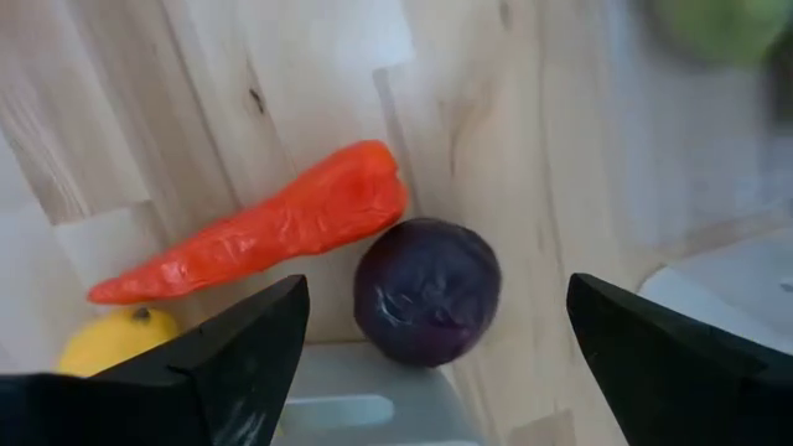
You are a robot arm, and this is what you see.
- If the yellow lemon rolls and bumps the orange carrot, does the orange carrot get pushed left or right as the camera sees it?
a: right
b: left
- a
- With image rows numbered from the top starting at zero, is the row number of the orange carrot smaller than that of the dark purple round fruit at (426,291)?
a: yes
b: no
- a
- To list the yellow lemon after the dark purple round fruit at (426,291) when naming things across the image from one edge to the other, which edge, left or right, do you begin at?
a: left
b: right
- b
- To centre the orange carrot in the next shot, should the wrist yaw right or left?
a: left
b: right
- a
